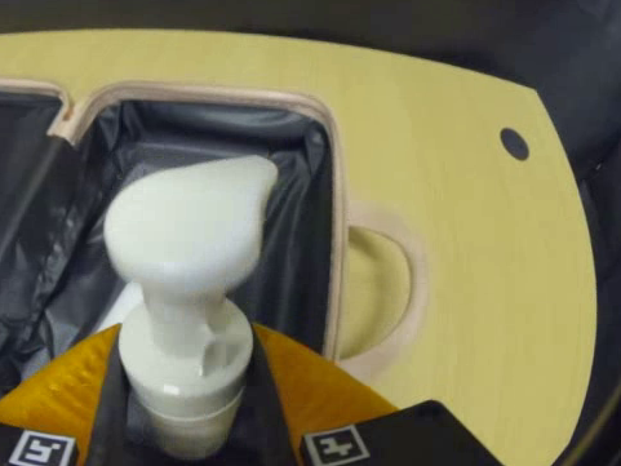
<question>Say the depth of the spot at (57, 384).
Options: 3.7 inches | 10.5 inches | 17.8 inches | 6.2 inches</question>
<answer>3.7 inches</answer>
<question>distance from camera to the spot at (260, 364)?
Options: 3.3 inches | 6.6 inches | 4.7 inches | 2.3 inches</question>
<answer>4.7 inches</answer>
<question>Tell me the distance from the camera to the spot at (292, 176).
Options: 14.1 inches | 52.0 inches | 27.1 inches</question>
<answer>14.1 inches</answer>
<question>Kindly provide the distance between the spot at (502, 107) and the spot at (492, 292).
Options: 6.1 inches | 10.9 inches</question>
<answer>10.9 inches</answer>
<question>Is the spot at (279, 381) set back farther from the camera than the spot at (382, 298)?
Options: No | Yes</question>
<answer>No</answer>
